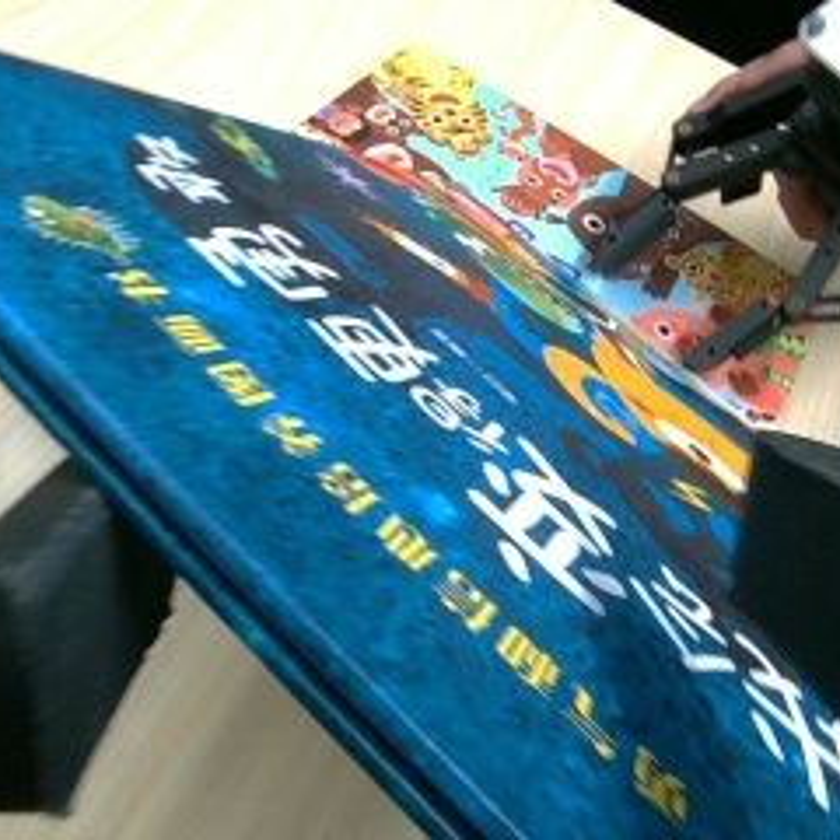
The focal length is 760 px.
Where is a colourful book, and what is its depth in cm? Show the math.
Pixel: (421, 117)
Edges: (363, 78), (800, 369)
Apparent size = √((800 − 363)² + (369 − 78)²) = 525 px
True size ≈ 25.6 cm
Depth = focal length × true size / apparent size = 760 × 25.6 / 525 = 37.1 cm
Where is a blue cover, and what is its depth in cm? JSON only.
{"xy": [421, 470], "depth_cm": 10.1}
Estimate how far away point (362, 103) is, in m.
0.38
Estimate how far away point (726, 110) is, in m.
0.31
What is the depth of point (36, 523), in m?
0.07
